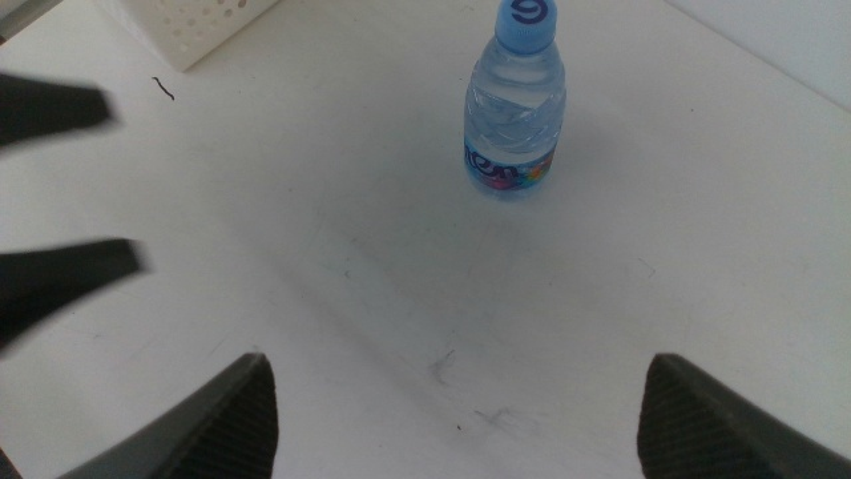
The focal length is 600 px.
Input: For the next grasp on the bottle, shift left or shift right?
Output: right
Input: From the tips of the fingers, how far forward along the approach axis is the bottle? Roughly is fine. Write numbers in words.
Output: two hundred forty-four millimetres
